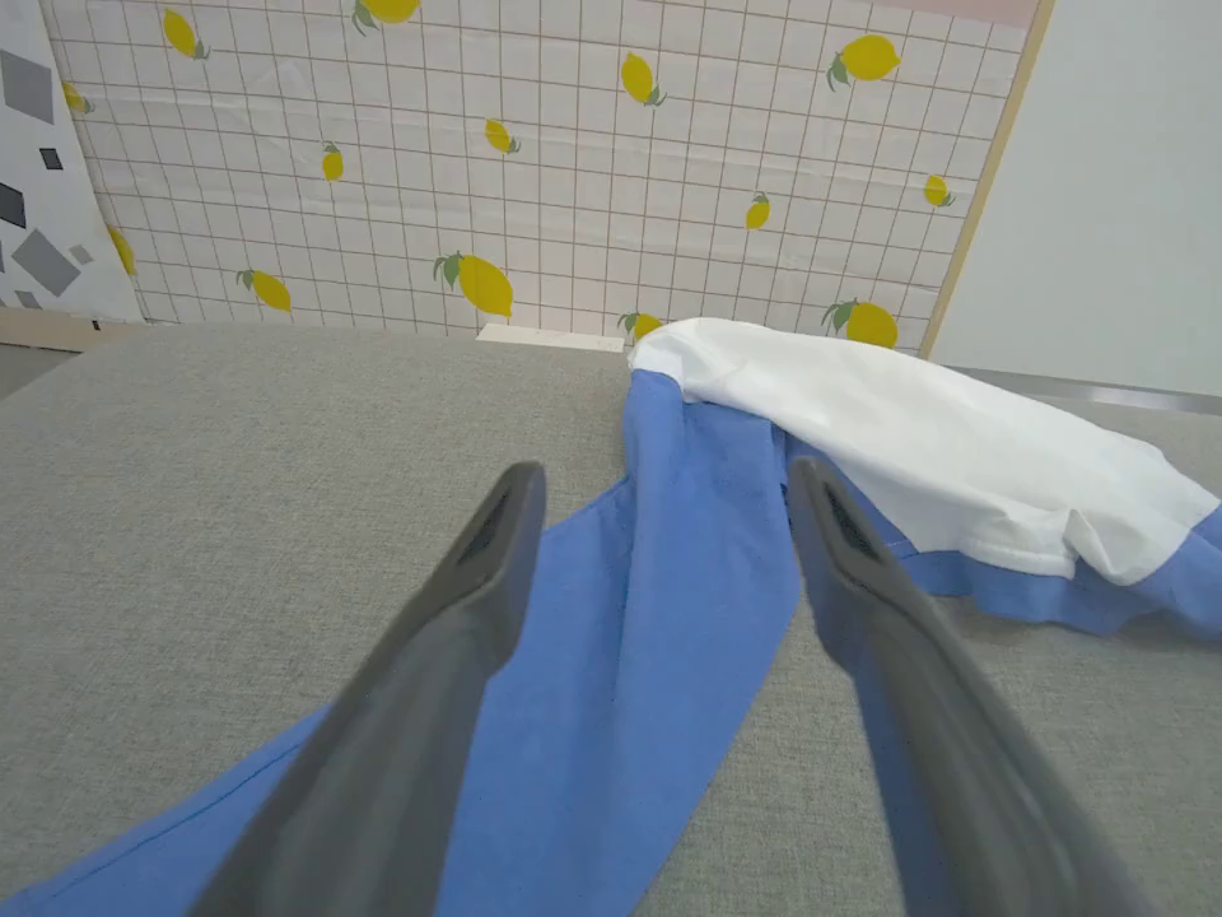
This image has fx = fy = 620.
Q1. The white cloth — depth? Reply in plain English.
A1. About 26.4 cm.

Q2. What is the longest measurement of the white cloth? Reply in plain English.
A2. About 26.1 cm.

